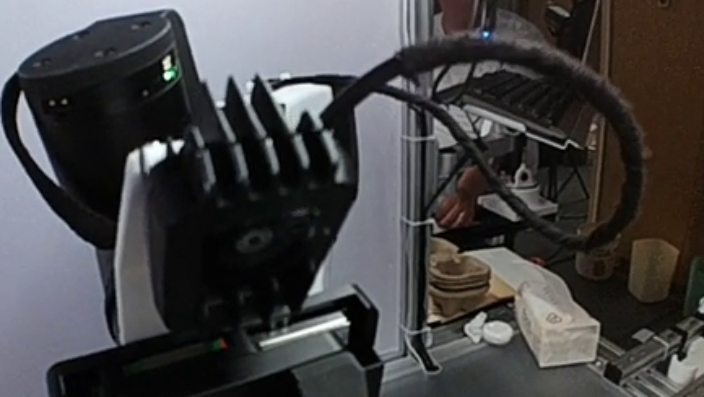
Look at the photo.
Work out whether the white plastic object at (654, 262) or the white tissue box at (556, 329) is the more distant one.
The white plastic object.
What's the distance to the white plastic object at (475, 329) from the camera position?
Approx. 33.6 in.
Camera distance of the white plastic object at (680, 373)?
Approx. 27.6 in.
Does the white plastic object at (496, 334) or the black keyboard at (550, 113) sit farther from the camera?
The white plastic object.
